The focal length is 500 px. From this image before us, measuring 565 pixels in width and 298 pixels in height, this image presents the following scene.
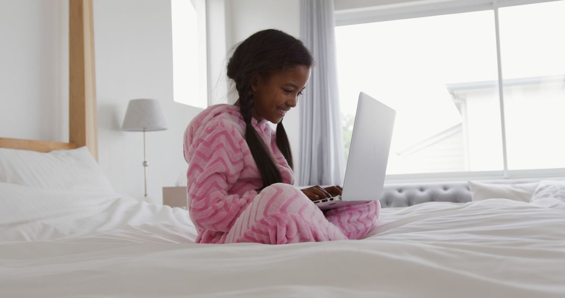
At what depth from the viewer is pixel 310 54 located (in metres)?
1.48

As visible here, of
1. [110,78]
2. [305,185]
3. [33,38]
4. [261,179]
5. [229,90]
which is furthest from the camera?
[305,185]

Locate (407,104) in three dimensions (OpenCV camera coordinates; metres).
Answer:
(1.15, -0.41, 4.58)

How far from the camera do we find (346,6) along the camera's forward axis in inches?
180

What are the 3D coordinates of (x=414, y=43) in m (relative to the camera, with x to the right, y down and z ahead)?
(1.22, -0.98, 4.58)

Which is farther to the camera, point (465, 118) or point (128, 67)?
point (465, 118)

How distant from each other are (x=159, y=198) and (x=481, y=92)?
2.95m

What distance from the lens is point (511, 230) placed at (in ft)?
3.05

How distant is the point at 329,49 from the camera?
14.6 ft

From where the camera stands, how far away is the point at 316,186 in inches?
46.4

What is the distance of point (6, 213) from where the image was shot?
4.86 feet

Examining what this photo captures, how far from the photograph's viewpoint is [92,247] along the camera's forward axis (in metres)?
1.03

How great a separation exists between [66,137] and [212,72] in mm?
2361

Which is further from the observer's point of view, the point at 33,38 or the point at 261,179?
the point at 33,38

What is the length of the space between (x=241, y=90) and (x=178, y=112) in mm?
2449

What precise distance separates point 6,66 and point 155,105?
0.96m

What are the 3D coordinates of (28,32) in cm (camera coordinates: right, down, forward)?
(-112, -51, 218)

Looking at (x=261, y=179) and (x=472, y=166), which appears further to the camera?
(x=472, y=166)

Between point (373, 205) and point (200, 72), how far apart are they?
3485mm

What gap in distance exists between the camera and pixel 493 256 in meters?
0.64

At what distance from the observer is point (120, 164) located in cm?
295

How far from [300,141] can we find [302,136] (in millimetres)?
58

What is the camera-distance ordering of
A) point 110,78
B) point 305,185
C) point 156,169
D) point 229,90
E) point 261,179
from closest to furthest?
point 261,179 < point 229,90 < point 110,78 < point 156,169 < point 305,185
